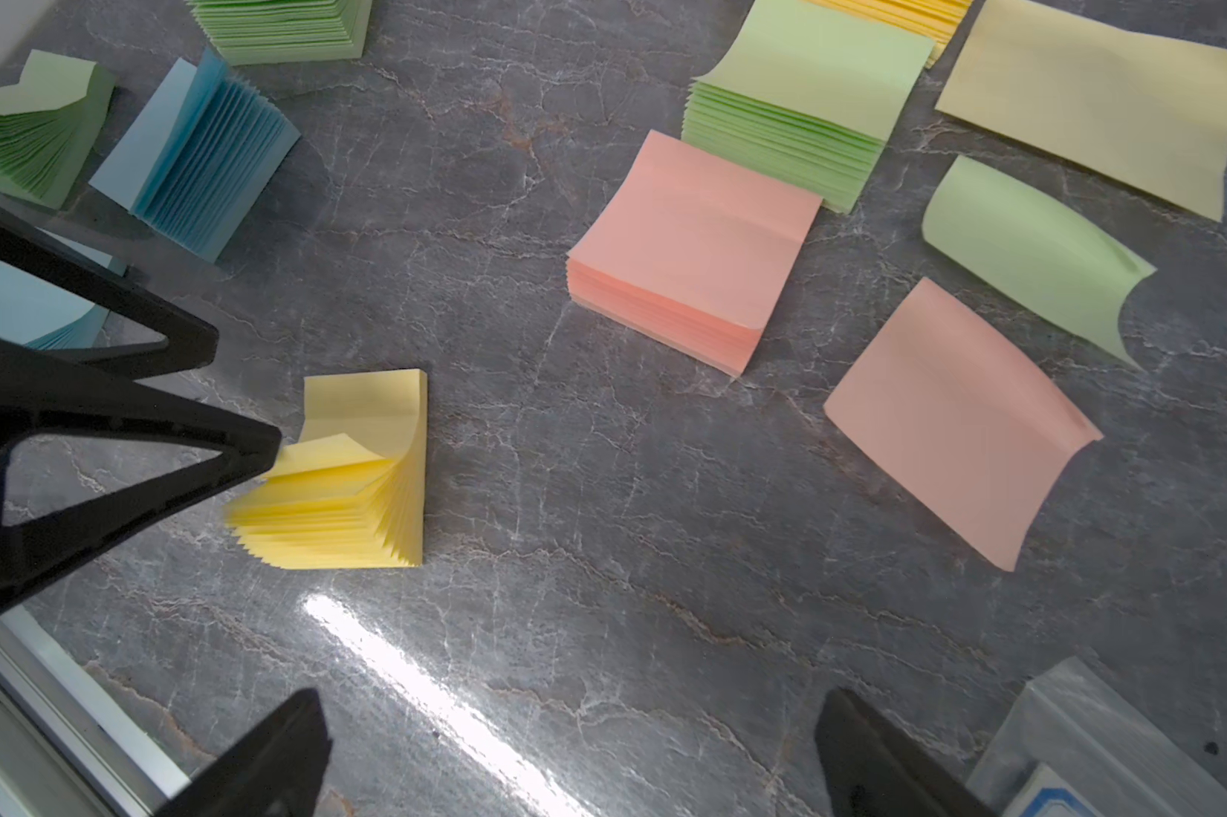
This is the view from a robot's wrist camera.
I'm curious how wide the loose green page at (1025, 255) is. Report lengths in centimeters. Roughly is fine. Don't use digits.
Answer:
Four centimetres.
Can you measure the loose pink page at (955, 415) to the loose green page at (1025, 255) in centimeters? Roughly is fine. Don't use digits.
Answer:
Seven centimetres.
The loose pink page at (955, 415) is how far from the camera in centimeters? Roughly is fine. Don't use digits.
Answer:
Eighteen centimetres.
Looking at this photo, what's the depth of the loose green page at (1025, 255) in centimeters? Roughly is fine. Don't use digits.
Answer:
Nineteen centimetres.
